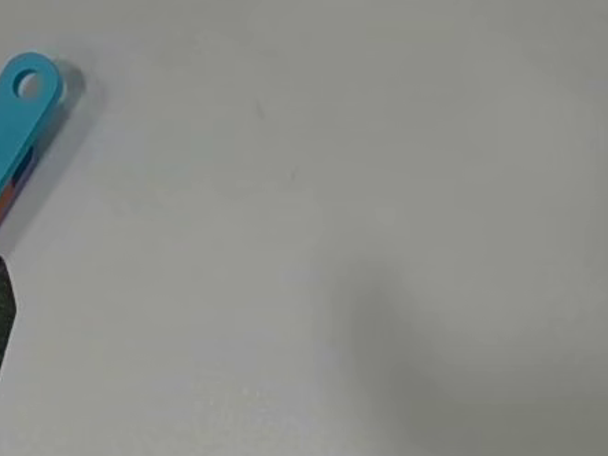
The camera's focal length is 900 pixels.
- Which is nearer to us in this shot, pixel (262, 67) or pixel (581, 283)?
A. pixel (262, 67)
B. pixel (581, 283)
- B
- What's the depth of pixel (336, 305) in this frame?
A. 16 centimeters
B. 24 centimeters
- B
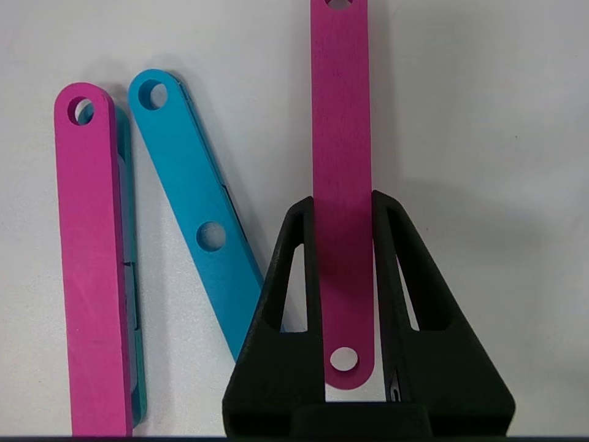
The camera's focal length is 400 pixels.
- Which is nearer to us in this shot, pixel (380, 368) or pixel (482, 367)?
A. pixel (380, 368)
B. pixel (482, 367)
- B
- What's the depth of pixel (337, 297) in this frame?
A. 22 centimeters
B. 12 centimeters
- B
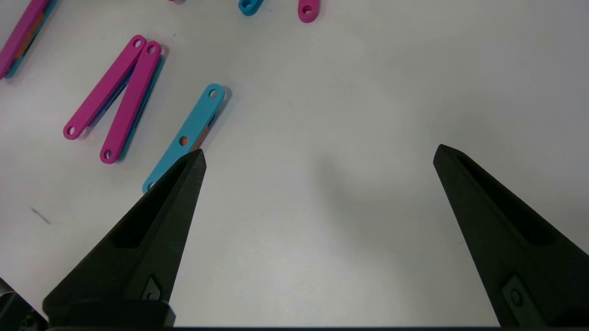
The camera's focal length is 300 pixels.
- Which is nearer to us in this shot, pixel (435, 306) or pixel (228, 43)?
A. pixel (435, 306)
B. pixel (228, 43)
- A
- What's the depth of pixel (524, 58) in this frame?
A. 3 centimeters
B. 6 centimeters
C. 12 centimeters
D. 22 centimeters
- D
